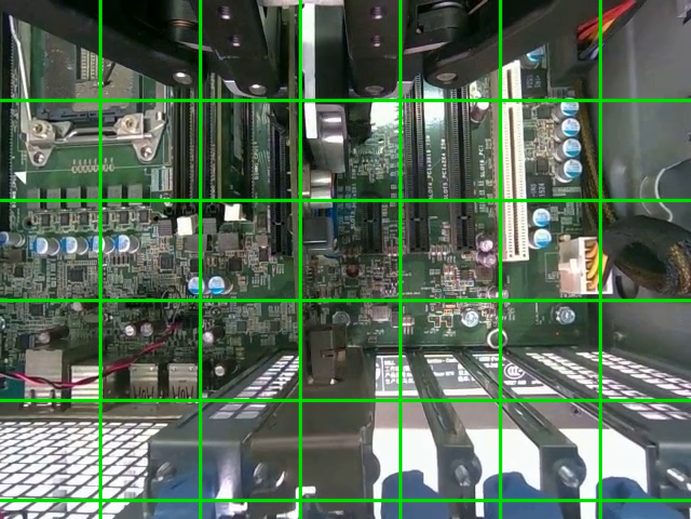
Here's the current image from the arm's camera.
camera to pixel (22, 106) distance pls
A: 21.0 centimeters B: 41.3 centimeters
A
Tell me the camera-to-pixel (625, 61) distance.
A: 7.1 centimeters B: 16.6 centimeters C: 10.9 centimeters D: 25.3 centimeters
B
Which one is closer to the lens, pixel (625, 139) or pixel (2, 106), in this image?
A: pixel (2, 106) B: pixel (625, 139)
B
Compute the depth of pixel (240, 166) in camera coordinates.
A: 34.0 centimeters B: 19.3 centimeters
B
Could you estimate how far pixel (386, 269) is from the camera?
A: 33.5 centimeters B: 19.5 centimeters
B
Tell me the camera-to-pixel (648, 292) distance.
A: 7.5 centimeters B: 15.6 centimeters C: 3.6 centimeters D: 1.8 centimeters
B
